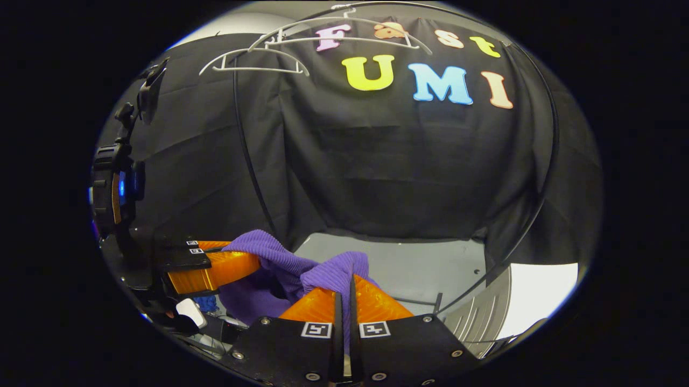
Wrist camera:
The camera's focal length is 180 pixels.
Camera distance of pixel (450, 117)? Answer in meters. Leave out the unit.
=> 0.703
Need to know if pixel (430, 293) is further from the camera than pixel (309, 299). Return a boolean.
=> True
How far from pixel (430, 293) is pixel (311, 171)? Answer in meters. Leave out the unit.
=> 1.255
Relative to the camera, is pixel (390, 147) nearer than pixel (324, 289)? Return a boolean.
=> False
